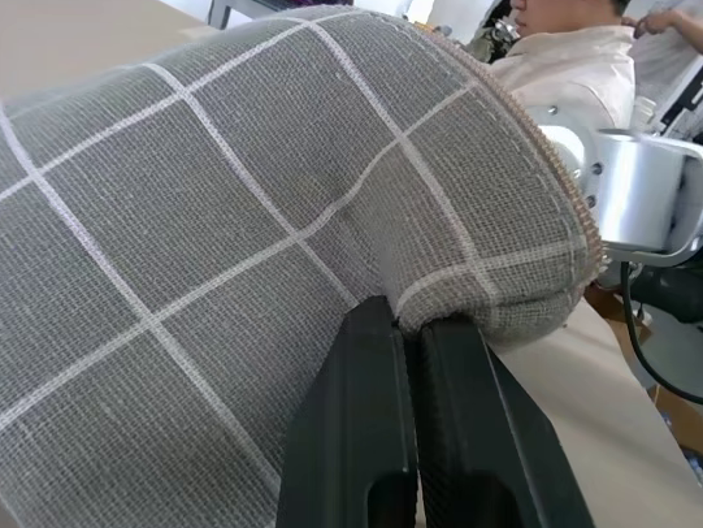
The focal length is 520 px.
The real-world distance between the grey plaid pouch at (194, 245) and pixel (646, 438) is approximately 0.256 meters.
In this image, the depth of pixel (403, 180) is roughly 0.101 meters.
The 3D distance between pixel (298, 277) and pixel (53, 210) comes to 0.048 meters.
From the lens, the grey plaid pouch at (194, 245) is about 0.103 meters away.
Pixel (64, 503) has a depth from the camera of 0.078 meters.
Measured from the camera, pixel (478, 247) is 0.090 meters away.
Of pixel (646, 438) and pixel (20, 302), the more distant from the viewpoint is pixel (646, 438).
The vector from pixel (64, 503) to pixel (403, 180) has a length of 0.080 meters.
